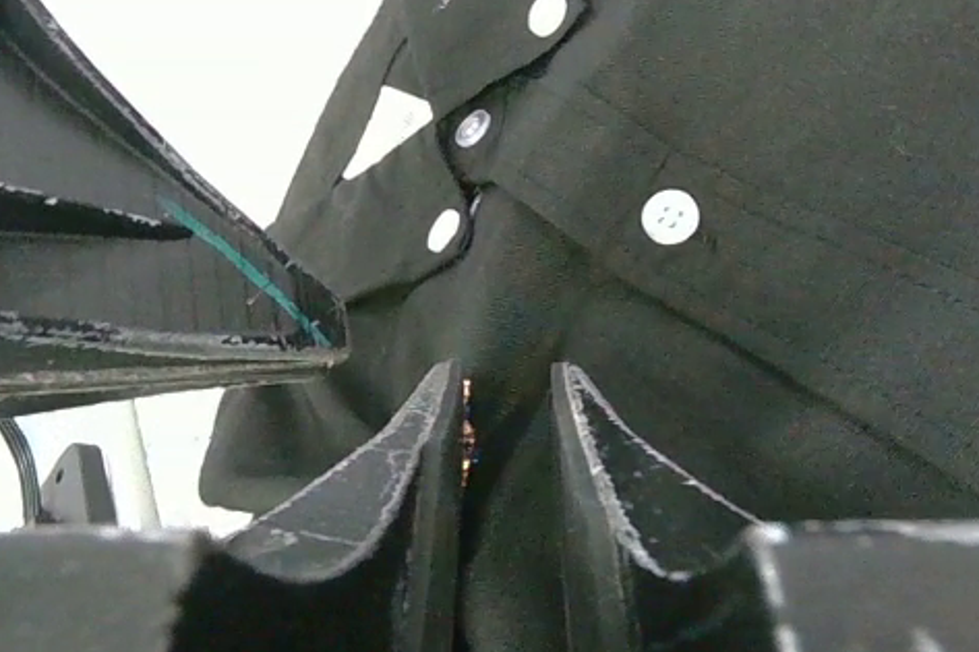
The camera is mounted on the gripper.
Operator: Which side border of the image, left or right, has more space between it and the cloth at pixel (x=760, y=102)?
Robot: left
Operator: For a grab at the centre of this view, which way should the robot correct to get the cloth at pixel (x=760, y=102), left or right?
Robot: right
